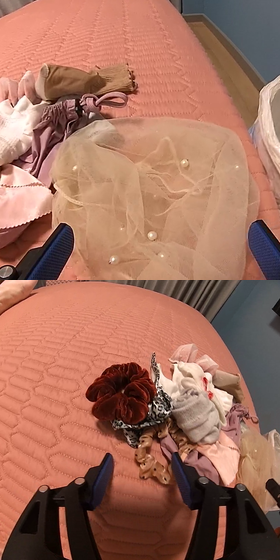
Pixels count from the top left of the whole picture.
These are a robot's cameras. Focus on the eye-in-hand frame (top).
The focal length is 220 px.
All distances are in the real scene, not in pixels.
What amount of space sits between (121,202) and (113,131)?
8.7 cm

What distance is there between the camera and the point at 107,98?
0.781ft

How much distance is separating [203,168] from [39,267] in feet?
0.390

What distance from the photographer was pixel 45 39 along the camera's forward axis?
0.438 metres

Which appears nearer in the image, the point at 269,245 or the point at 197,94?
the point at 269,245

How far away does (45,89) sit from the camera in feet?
0.761

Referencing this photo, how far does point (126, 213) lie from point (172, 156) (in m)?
0.064

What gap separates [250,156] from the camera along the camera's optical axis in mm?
194

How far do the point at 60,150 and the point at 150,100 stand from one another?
0.118 m

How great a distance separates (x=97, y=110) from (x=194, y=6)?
5.466 feet

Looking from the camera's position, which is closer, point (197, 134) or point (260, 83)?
point (197, 134)

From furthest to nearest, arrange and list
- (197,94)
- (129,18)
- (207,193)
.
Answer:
(129,18) → (197,94) → (207,193)

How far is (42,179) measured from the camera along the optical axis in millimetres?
180

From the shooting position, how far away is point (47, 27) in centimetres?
50.0

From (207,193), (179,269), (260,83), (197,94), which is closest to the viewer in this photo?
(179,269)

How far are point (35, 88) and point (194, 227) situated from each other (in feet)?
0.810

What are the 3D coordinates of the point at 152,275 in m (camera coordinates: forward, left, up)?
(0.104, -0.005, -0.075)

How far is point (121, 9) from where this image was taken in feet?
1.552

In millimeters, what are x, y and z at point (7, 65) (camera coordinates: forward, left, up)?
(399, 297, 173)

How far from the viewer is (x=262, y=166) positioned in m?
0.186

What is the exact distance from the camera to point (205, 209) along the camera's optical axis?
0.123 metres

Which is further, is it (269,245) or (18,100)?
(18,100)

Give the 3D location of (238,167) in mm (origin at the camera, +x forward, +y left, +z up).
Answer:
(134, -66, -17)
